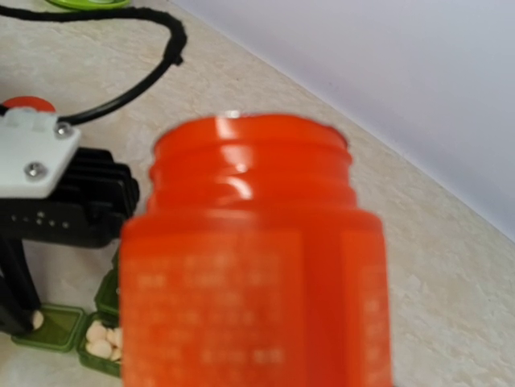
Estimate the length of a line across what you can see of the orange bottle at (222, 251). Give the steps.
Physical span ≈ 4.6 cm
Edge pixels: (121, 251), (384, 251)
Apparent span = 384 − 121 = 263 px
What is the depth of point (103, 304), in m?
0.22
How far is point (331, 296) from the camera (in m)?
0.06
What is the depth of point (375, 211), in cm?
42.0
